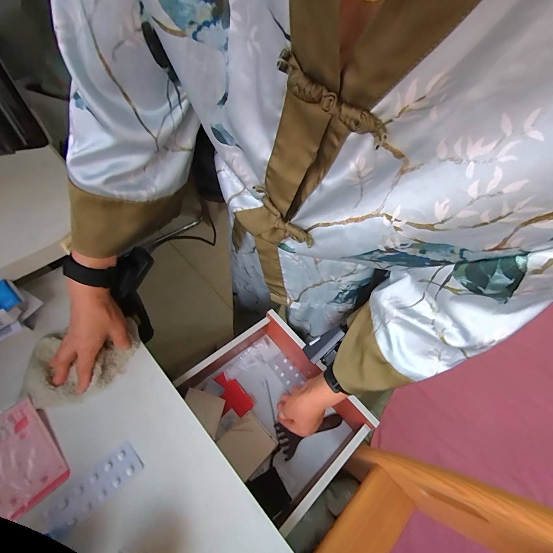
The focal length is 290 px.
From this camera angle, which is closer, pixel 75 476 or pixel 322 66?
pixel 322 66

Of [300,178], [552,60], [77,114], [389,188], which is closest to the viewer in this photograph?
[552,60]

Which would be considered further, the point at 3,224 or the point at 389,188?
the point at 3,224

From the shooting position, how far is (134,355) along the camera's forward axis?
466 millimetres

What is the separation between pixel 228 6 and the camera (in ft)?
0.630

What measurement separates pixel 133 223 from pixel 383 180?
0.276m

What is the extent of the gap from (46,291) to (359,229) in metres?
0.582

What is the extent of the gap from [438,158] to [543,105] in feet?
0.171

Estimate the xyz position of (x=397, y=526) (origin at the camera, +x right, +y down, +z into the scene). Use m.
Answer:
(0.177, 0.366, 0.422)

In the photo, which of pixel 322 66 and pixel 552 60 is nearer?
pixel 552 60

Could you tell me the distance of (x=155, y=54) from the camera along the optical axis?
0.240 meters

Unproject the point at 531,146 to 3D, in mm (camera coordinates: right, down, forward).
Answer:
(128, -66, 145)

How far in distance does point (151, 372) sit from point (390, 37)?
0.488 metres

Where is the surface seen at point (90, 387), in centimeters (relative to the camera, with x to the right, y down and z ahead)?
(-27.2, 16.2, 42.1)

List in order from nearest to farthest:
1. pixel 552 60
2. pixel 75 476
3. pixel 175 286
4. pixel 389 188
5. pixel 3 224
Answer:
pixel 552 60 < pixel 389 188 < pixel 75 476 < pixel 3 224 < pixel 175 286

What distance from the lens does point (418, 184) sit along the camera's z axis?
0.198 m

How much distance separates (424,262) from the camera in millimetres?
233

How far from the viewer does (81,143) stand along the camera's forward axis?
286 millimetres

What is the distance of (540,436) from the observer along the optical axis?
752mm

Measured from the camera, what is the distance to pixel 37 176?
526 mm

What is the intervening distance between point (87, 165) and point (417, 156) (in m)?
0.303

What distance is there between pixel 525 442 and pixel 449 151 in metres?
0.922

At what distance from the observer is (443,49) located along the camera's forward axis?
137 millimetres
